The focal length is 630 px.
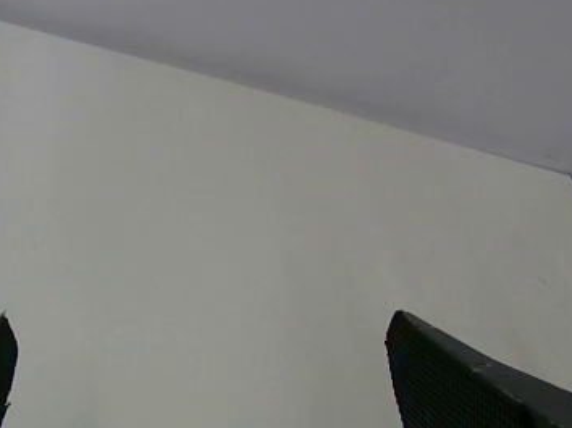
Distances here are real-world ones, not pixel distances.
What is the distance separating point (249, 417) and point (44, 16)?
0.472 metres

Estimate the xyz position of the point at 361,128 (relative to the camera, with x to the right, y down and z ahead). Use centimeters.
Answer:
(8.9, -10.3, 79.5)

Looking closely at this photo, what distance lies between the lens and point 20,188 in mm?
498

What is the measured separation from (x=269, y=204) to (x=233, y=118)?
0.125 m

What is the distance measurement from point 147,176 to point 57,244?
0.124 metres

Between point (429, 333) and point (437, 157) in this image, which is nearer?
point (429, 333)

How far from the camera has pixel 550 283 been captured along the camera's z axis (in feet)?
2.447

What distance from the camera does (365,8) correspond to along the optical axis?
0.732m

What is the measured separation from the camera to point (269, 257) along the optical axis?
570mm

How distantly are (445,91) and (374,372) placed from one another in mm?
440

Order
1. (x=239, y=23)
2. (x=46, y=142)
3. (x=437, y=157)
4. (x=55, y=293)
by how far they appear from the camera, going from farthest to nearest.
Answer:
(x=437, y=157) → (x=239, y=23) → (x=46, y=142) → (x=55, y=293)

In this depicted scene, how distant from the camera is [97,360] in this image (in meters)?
0.424

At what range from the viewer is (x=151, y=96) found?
657mm

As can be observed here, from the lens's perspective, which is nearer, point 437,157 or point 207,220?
point 207,220

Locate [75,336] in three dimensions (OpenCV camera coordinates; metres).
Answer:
(-0.149, 0.087, 0.429)

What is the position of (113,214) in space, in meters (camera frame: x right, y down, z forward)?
(-0.146, 0.000, 0.524)

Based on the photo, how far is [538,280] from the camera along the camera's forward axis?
2.422ft

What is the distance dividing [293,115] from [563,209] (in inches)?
15.50

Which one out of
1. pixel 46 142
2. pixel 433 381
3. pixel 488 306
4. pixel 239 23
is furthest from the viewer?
pixel 239 23

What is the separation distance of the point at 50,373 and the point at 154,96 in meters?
0.346

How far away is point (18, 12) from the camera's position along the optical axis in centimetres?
64.6

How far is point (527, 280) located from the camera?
72.7 cm
